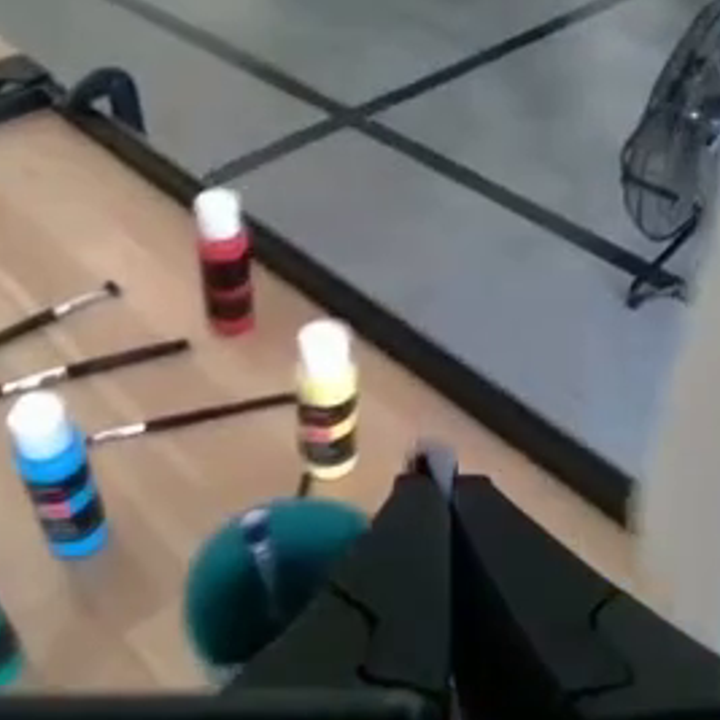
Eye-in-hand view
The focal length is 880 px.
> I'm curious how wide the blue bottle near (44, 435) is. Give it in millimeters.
31 mm
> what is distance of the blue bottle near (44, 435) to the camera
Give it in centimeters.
41.7 cm
